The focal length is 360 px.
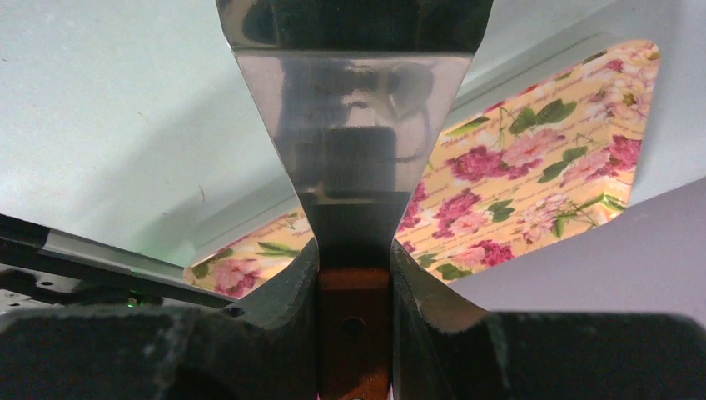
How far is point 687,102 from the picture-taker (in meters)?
0.221

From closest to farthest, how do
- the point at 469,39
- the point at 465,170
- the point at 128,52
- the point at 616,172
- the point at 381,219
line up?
1. the point at 469,39
2. the point at 381,219
3. the point at 128,52
4. the point at 465,170
5. the point at 616,172

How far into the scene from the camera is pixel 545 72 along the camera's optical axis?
0.167 m

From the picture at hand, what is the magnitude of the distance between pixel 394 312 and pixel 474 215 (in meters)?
0.195

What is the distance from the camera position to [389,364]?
0.363ft

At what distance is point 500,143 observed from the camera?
0.212 metres

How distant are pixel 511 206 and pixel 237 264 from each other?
0.216 metres

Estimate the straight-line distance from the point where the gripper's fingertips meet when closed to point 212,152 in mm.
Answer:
89

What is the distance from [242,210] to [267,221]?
0.021m

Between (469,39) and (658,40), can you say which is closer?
(469,39)

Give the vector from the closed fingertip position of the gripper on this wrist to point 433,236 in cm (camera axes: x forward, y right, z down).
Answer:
(14.2, 6.3, 1.1)

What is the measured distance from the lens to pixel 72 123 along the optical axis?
5.94 inches

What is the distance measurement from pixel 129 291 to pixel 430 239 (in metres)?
0.231

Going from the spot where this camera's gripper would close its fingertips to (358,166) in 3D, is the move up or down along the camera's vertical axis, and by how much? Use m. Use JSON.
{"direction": "up", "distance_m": 0.026}

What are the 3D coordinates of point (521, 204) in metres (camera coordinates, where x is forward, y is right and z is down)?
(0.279, 0.129, 0.002)

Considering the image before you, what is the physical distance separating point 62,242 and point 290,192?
0.142 m

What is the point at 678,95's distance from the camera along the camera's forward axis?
215 millimetres

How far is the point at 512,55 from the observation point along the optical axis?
0.166 m

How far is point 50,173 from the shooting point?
171mm

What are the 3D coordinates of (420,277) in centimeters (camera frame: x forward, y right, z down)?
(9.9, 1.8, 2.1)

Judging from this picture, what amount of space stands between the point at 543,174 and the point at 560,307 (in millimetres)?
207

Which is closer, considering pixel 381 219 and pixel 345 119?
pixel 345 119

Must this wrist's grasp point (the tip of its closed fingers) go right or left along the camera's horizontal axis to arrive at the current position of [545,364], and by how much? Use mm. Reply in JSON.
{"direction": "right", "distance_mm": 17}

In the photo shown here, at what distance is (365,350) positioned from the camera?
110 millimetres

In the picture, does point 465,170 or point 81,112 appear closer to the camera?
point 81,112

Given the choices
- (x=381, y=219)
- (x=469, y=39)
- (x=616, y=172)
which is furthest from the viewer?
(x=616, y=172)

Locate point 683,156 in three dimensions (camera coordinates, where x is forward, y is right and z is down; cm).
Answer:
(27.8, 25.7, -3.6)
